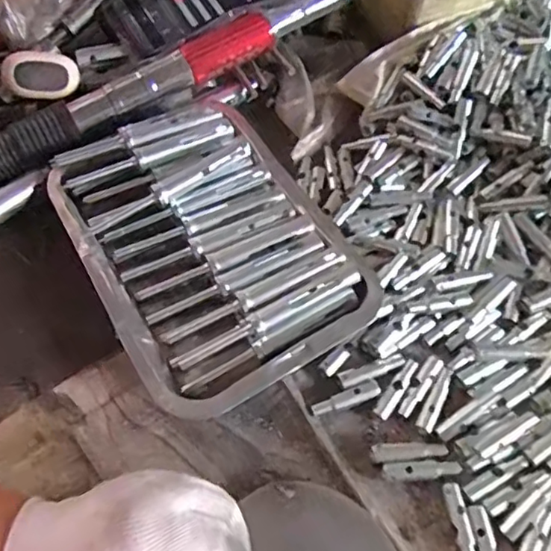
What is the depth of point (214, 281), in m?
0.443
